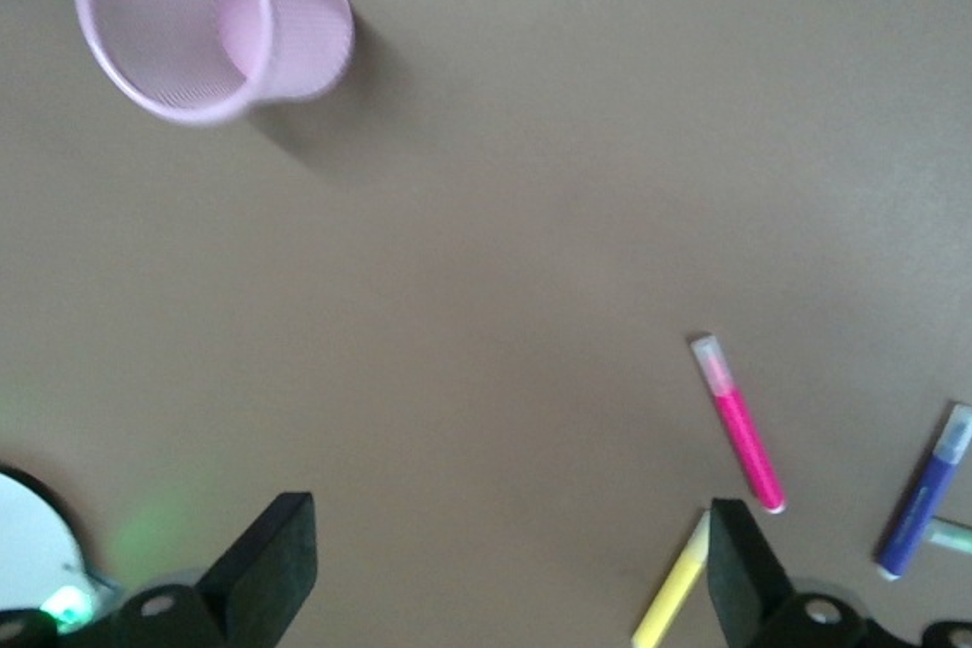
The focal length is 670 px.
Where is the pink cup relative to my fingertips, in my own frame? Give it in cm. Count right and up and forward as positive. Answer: (-18.1, 19.4, 21.7)
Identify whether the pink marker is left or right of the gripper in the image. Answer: right
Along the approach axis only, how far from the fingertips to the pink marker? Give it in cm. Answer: 25.6
